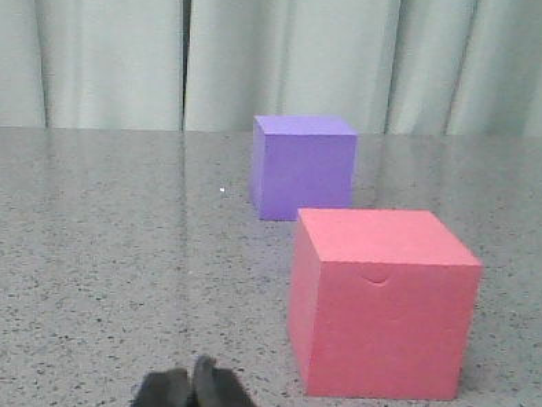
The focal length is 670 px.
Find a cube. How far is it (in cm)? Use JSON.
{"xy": [384, 281], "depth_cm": 25.0}
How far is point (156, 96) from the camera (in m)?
0.69
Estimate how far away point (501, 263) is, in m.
0.40
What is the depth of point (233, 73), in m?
0.69
